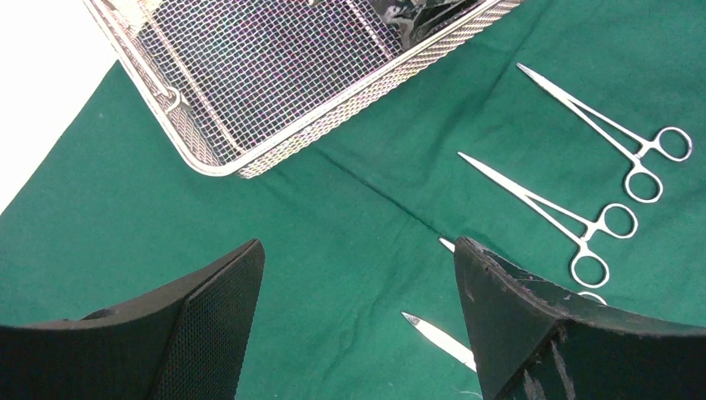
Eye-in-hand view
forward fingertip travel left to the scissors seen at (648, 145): 5.9 in
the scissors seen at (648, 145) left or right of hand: right
